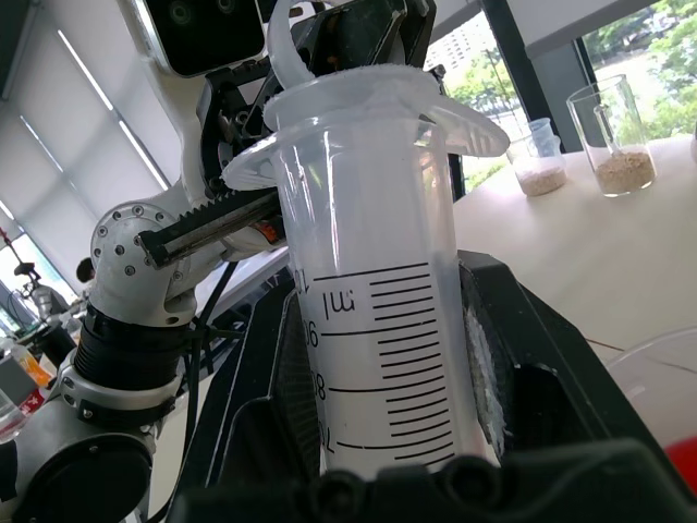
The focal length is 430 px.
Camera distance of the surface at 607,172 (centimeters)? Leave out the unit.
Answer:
47.8
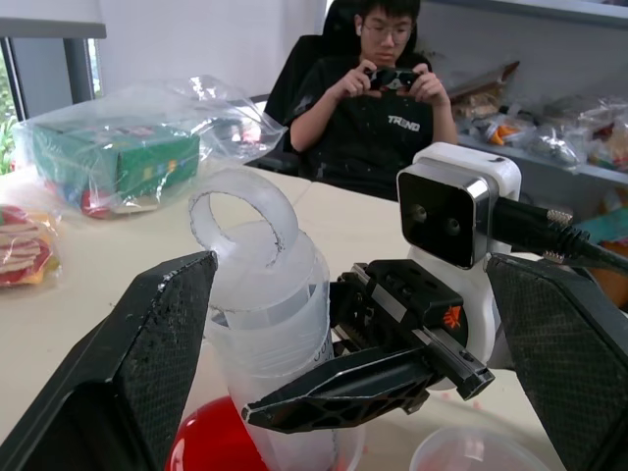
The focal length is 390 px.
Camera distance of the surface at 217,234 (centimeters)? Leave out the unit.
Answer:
13.0
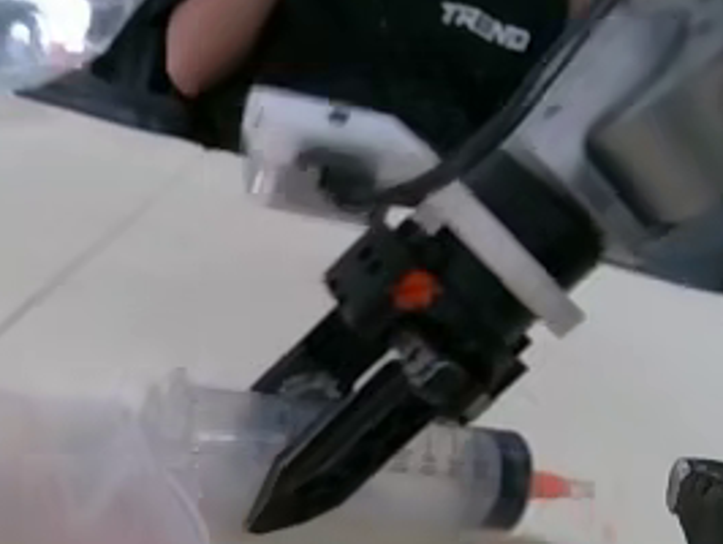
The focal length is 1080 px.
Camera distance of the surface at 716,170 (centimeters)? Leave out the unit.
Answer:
32.8
